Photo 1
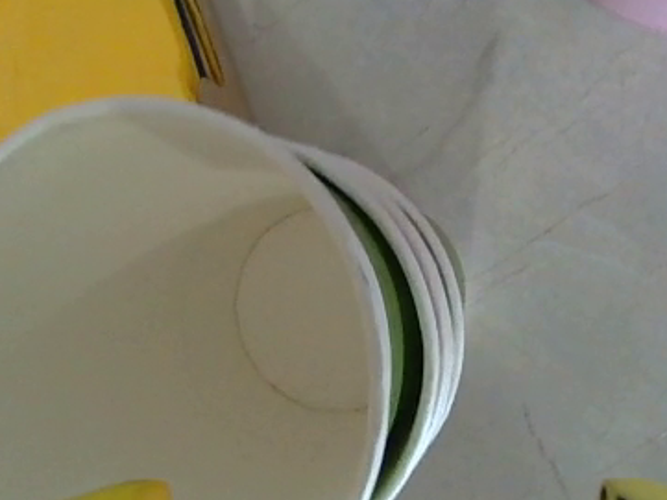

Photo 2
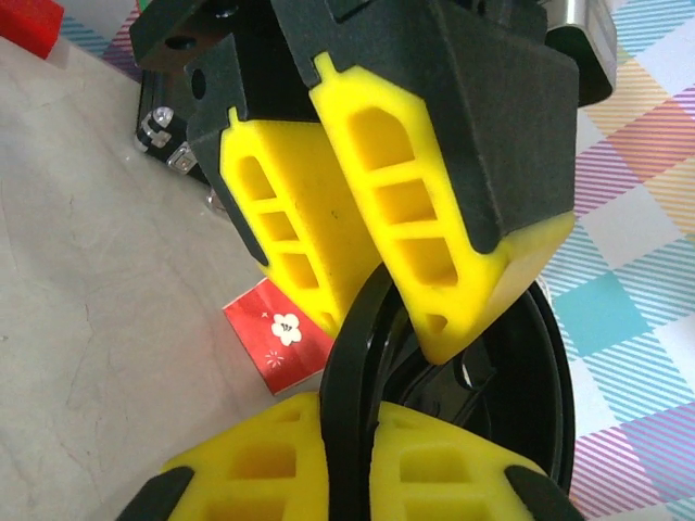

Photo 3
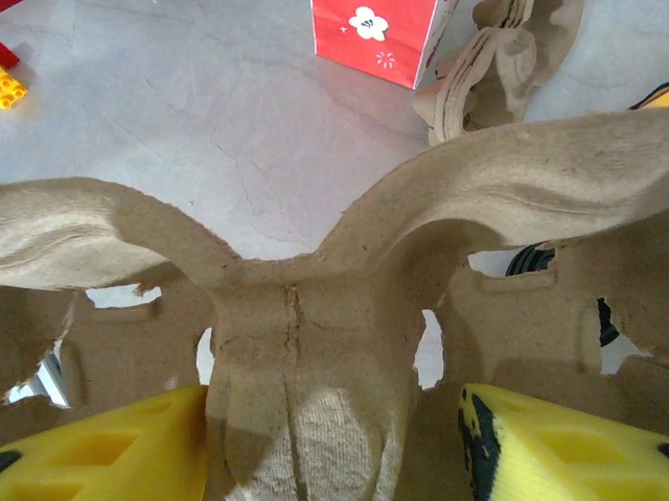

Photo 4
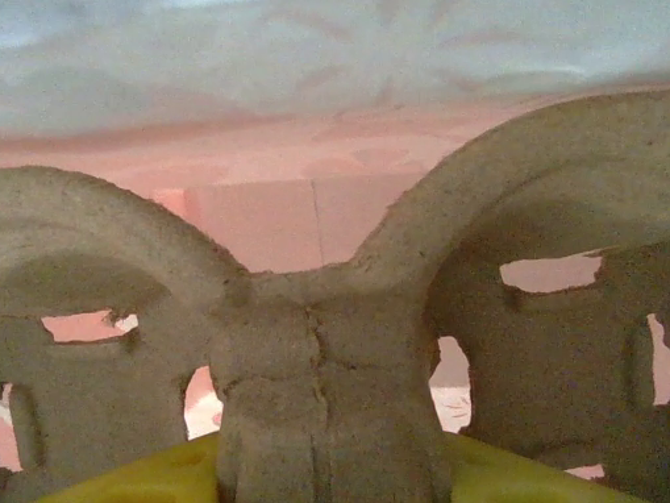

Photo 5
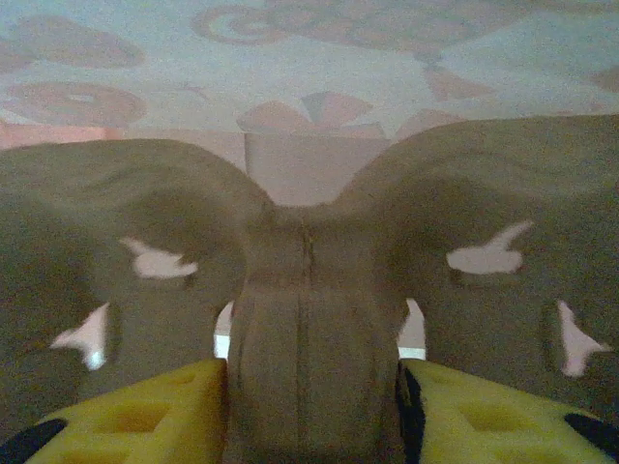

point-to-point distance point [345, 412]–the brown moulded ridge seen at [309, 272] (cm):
2.7
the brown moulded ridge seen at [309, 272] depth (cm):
7.4
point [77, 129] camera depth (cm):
18.3
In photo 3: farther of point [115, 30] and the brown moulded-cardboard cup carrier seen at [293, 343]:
point [115, 30]
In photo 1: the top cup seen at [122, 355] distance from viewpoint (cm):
17.2
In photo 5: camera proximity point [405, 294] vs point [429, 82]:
point [405, 294]
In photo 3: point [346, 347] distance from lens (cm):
7.1
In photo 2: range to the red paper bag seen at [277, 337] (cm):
44.7
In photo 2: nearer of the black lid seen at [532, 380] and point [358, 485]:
point [358, 485]
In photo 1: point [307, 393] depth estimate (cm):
22.4
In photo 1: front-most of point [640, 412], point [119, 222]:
point [119, 222]
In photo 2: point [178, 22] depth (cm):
8.0
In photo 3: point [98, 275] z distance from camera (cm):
9.2
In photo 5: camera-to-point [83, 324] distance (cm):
11.0
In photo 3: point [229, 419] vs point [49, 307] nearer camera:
point [229, 419]
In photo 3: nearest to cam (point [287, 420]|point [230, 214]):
point [287, 420]
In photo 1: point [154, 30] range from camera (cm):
26.1
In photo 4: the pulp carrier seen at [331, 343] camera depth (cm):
7.3
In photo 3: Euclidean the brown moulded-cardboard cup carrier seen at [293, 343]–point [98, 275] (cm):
5.1
